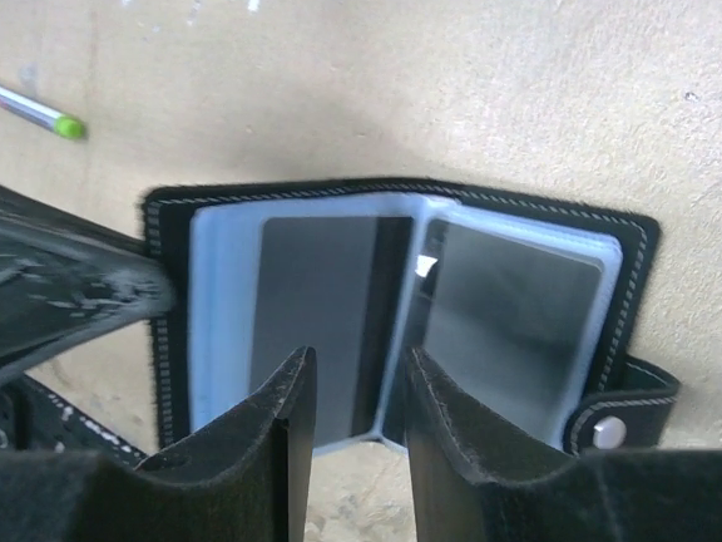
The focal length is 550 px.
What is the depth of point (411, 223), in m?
0.176
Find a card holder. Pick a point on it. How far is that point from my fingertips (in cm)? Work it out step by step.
Where the fingertips would meet: at (358, 357), depth ≈ 15.0 cm
Card holder: at (367, 267), depth ≈ 17.1 cm
Ahead = object depth − fingertip depth = 17.1 − 15.0 = 2.1 cm
Right of the fingertips ≈ 0.3 cm
Down from the fingertips ≈ -2.6 cm
Distance = √(ahead² + right² + down²) = √(2.1² + 0.3² + (-2.6)²) = 3.4 cm
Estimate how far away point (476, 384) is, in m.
0.181
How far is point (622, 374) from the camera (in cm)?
15.9
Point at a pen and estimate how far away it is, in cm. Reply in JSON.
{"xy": [60, 123], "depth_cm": 25.8}
